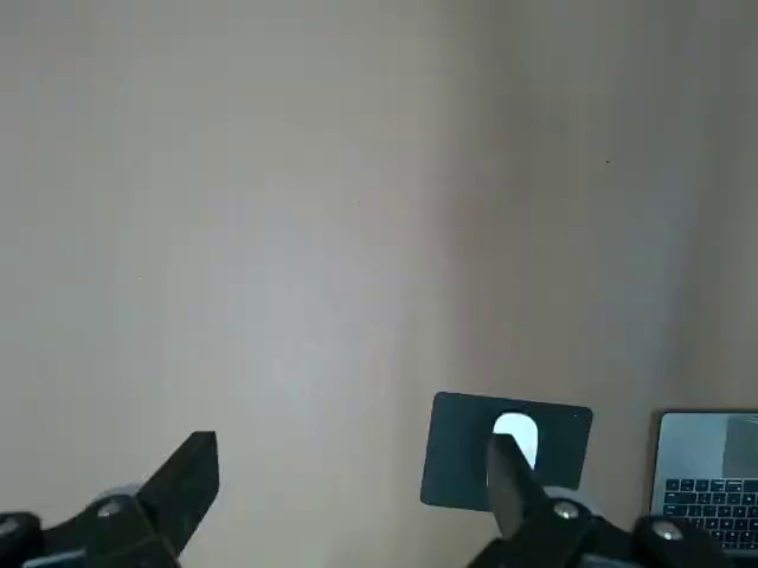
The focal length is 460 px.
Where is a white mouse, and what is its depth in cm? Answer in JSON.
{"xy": [516, 425], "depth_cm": 58.6}
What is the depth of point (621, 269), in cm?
56.3
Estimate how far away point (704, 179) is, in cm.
54.3
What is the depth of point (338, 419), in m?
0.60
